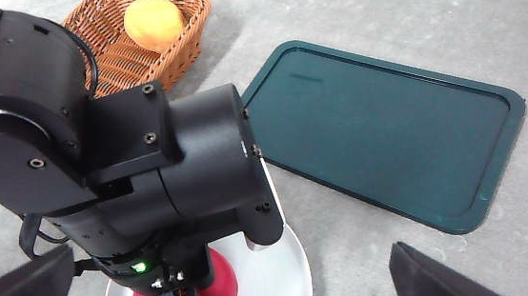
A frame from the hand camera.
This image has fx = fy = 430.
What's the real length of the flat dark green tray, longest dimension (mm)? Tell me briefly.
268 millimeters end to end.
